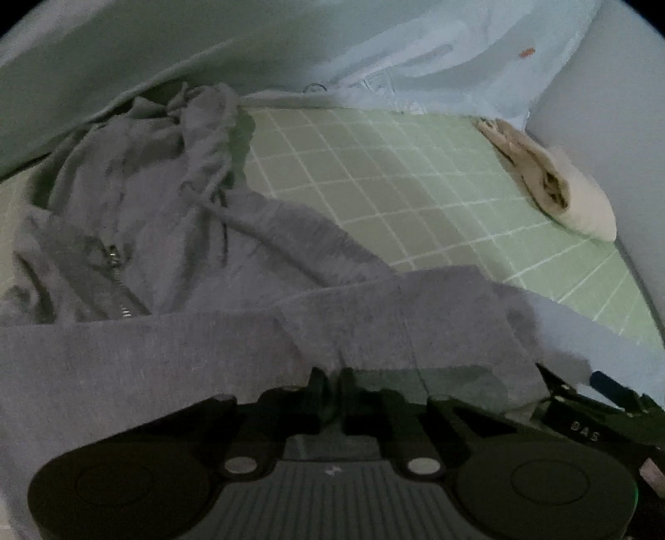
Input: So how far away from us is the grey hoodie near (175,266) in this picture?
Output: approximately 159 mm
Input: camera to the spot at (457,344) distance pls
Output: approximately 165 mm
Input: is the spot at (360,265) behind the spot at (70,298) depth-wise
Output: yes
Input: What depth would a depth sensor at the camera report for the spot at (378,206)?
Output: approximately 249 mm
